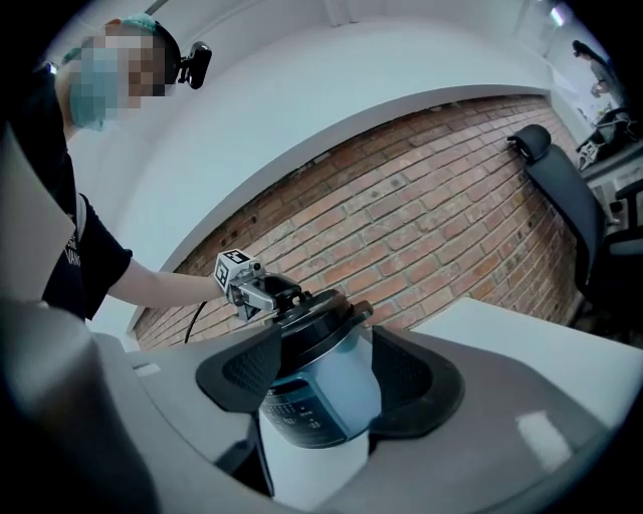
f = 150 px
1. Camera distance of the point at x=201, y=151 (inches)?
About 19.7 inches.
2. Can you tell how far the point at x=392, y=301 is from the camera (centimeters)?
About 44.8 centimeters.
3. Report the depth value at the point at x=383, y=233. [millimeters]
About 471 millimeters.
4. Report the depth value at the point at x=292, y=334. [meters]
About 0.190 meters.
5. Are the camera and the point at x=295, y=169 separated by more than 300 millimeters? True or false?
True.
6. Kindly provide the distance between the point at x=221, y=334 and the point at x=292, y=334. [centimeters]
About 66.6 centimeters.
